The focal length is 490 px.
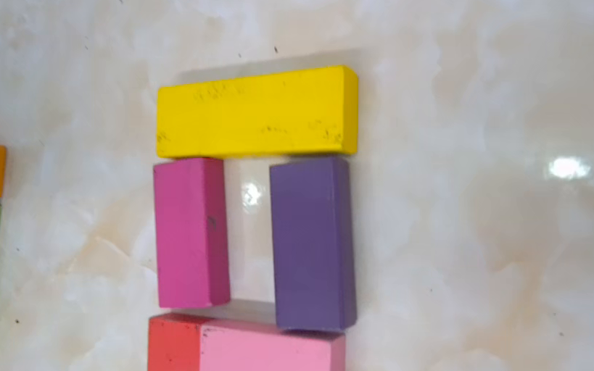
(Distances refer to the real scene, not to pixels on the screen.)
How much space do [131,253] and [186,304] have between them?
0.176 ft

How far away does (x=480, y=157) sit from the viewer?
0.572 feet

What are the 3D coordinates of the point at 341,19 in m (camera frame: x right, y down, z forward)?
(0.019, -0.063, 0.206)

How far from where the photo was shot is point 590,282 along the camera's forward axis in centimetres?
15.4

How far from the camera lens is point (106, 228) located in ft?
0.843

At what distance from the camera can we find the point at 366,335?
0.187 meters

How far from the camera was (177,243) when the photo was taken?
0.215m

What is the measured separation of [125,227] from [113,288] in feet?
0.098

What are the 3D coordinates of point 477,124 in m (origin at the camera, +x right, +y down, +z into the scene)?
(0.066, -0.020, 0.176)

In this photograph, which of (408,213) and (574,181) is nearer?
(574,181)

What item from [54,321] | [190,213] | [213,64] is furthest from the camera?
[54,321]

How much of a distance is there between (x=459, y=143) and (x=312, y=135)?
5.5 centimetres

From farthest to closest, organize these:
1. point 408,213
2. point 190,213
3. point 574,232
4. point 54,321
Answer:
point 54,321 → point 190,213 → point 408,213 → point 574,232

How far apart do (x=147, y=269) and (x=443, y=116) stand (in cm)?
15.5

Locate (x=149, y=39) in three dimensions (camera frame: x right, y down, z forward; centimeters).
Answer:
(-7.3, -6.7, 25.5)

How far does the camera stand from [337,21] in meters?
0.207

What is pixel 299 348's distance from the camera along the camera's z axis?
0.602ft

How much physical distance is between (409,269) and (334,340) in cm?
3.8

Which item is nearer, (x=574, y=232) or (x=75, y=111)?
(x=574, y=232)

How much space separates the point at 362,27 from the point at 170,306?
0.137 metres

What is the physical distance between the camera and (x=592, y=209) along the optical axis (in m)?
0.156

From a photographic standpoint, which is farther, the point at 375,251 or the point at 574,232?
the point at 375,251

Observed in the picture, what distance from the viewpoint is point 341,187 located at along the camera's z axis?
0.185 m
